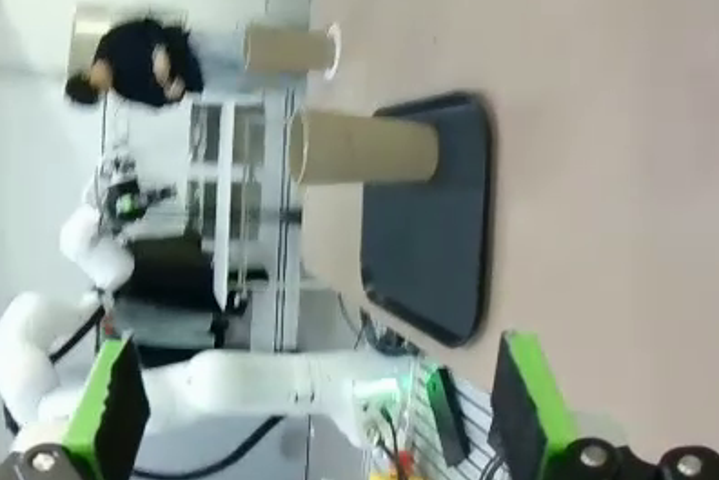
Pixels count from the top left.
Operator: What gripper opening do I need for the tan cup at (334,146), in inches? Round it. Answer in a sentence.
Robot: The tan cup at (334,146) is roughly 3 inches across.
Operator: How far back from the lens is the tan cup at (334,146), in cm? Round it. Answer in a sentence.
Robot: From the lens, the tan cup at (334,146) is about 68 centimeters away.
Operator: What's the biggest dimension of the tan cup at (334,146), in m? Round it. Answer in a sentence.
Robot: The longest measurement of the tan cup at (334,146) is around 0.17 meters.
